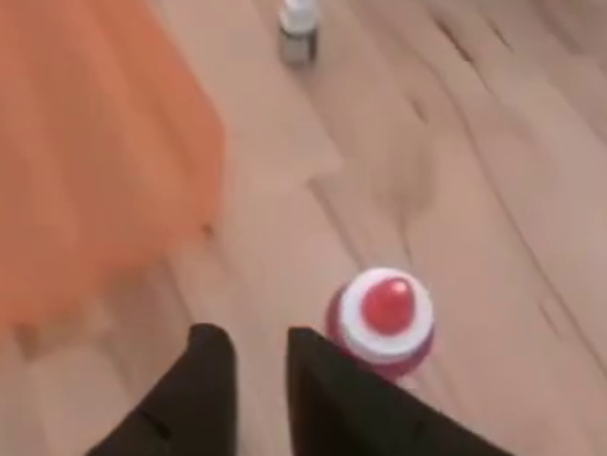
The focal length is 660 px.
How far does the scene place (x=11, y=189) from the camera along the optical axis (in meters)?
0.319

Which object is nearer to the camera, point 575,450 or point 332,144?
point 575,450

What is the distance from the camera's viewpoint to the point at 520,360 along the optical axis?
298 mm

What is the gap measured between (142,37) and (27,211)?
4.48 inches

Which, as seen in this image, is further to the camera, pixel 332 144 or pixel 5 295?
pixel 332 144

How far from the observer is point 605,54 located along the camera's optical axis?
35.1cm

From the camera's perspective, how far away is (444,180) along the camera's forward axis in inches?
12.84

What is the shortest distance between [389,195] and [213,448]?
264 millimetres

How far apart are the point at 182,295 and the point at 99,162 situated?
0.083 m

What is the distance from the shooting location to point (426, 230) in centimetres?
31.7

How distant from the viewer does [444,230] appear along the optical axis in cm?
31.7

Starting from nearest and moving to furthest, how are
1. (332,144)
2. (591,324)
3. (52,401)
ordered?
(52,401)
(591,324)
(332,144)

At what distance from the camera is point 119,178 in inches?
12.70

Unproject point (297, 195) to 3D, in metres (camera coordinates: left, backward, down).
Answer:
(0.004, -0.322, -0.016)

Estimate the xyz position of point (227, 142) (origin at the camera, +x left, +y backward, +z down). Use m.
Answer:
(0.039, -0.331, -0.043)

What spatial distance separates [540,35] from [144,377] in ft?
0.844

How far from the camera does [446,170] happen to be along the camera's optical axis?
32.8cm

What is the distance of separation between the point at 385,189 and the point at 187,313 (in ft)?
0.362

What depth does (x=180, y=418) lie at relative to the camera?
71 mm

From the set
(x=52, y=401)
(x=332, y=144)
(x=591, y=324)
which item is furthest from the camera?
(x=332, y=144)

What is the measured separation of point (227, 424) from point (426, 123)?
0.279m

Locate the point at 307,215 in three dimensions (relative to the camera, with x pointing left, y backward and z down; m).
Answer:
(-0.001, -0.318, -0.006)
